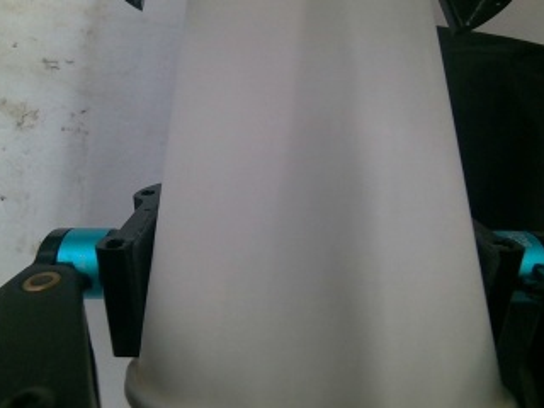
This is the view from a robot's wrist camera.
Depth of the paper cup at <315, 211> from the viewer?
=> Looks like 6.5 cm.
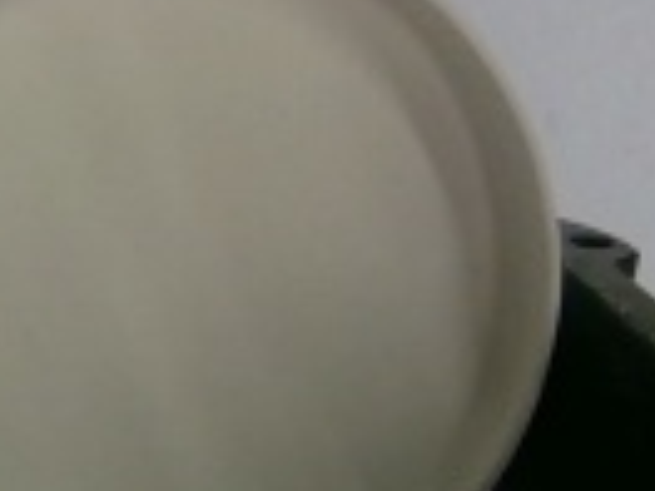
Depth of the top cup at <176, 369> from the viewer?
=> Looks like 9.0 cm.
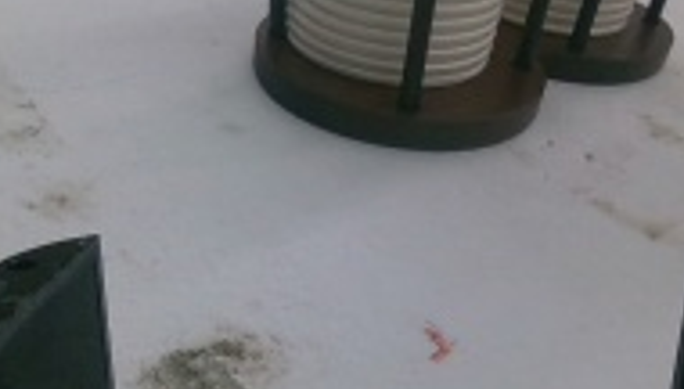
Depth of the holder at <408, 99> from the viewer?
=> Looks like 25.5 cm.
